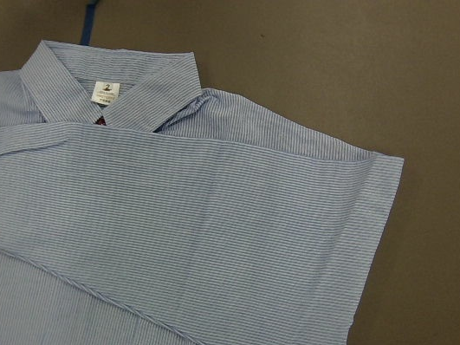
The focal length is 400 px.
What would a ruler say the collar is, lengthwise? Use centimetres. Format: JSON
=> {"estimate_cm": 18.6}
